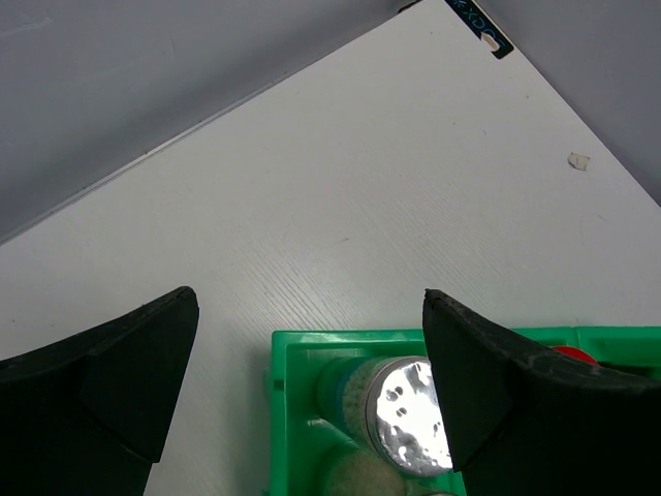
[request] What distance is point x=368, y=28 from the camera at?
[reply] 47.0 cm
[request] Please identify which of point x=129, y=113 and point x=96, y=382 is nearest the camera.
[reply] point x=96, y=382
[request] From the camera, how far is point x=604, y=182?
[reply] 47.3 cm
[request] Which is closer to where the photo was taken from, point x=88, y=416 or point x=254, y=446?
[reply] point x=88, y=416
[request] How far does the camera sit from point x=189, y=265?
[reply] 34.7 cm
